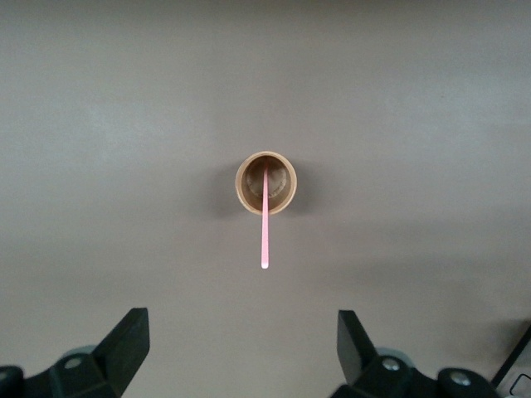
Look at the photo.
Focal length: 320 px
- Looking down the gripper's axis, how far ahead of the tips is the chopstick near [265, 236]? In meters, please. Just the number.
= 0.222
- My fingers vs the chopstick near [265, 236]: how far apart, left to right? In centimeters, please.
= right 1.1
